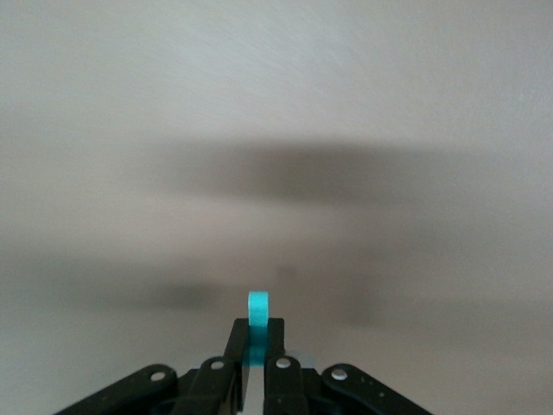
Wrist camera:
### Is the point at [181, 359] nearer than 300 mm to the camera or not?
yes

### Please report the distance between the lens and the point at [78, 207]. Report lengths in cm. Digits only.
19.6

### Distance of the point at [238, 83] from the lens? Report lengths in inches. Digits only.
6.8

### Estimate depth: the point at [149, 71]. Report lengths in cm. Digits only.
17.3

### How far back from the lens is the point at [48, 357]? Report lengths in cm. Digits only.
22.9

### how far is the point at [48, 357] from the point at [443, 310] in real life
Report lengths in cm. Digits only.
26.6

